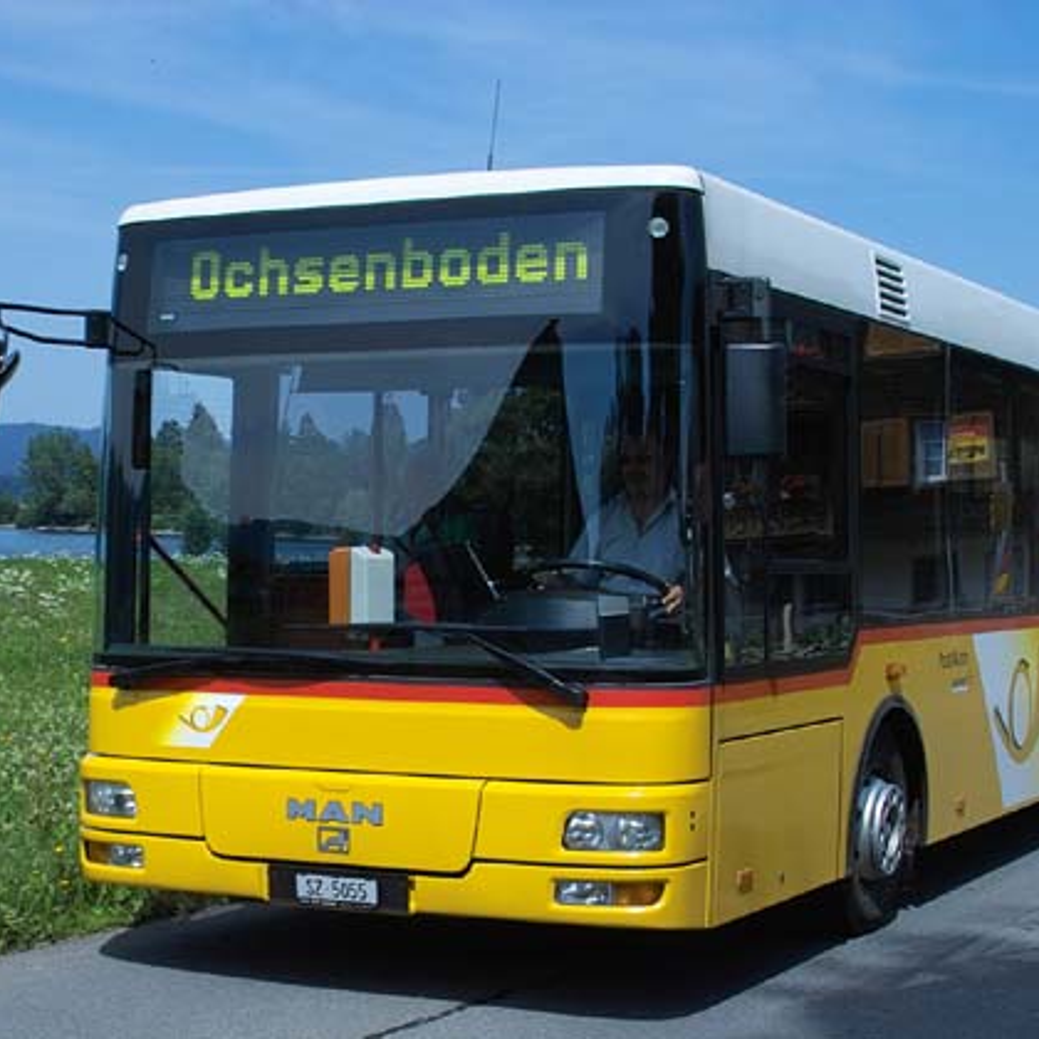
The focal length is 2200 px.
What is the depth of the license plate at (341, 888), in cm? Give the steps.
Edges: (294, 887), (379, 895)
Actual size ≈ 27.3 cm
Size in the image = sqrt((379 - 294)^2 + (895 - 887)^2) = 85 px
Depth = focal length * actual size / size in the image = 2200 * 27.3 / 85 = 706.6 cm
